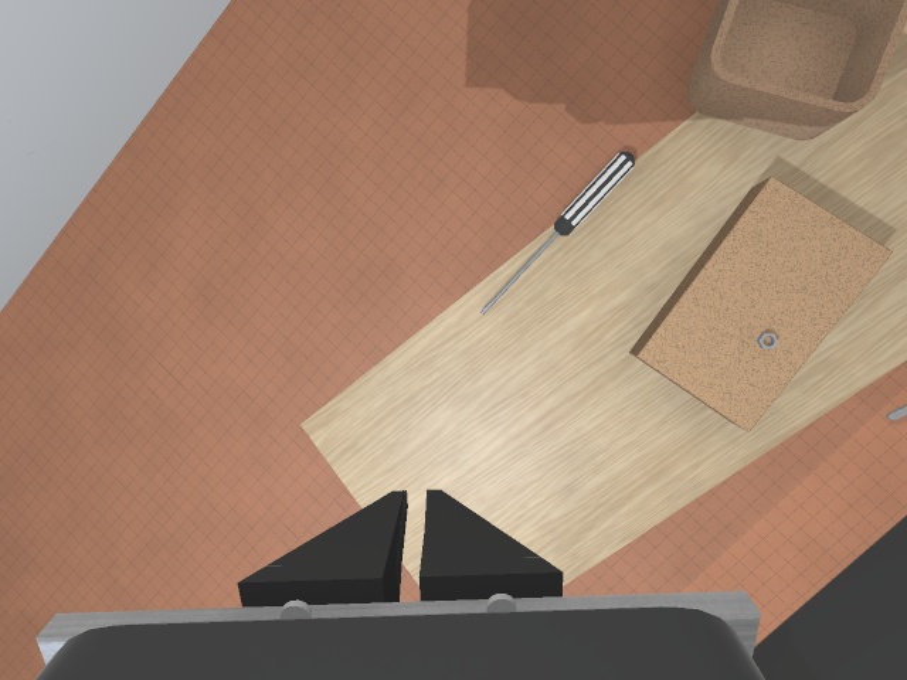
sideways alignment to the nut = right by 21 cm
gripper tip distance to the bin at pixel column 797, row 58 = 40 cm
lateral correction for the screwdriver = right
wrist-cam end effector alignment to the spot at pixel column 675, row 531 = right by 17 cm, down by 18 cm
the box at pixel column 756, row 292 left or right of hand = right
TCP aim correction toward the spot at pixel column 343, row 213 = left by 7 cm, up by 4 cm
lateral correction for the spot at pixel column 534, row 114 = right by 7 cm
